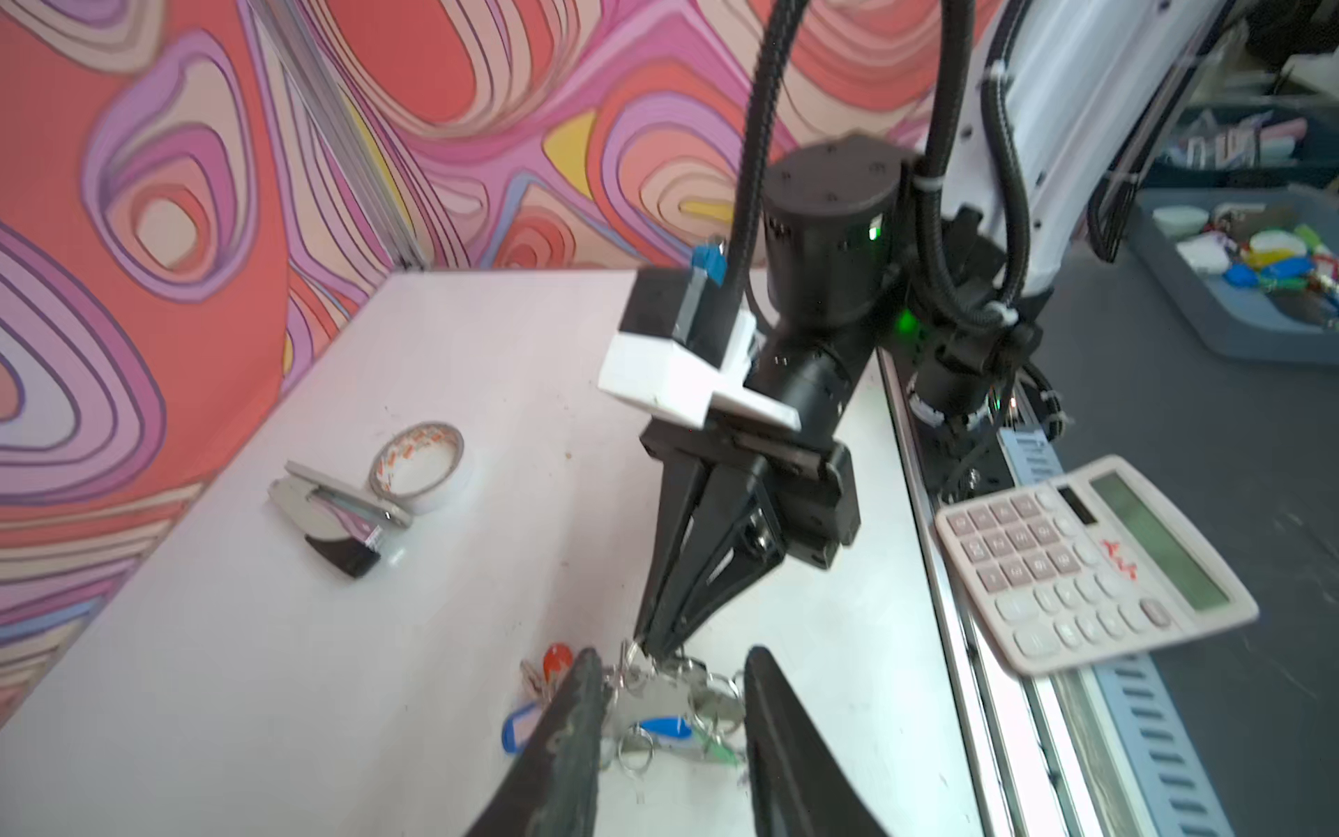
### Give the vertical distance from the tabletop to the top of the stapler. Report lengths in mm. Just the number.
28

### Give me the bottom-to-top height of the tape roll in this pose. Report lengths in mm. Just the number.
24

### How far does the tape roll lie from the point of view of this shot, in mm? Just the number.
474

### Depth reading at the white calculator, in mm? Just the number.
334

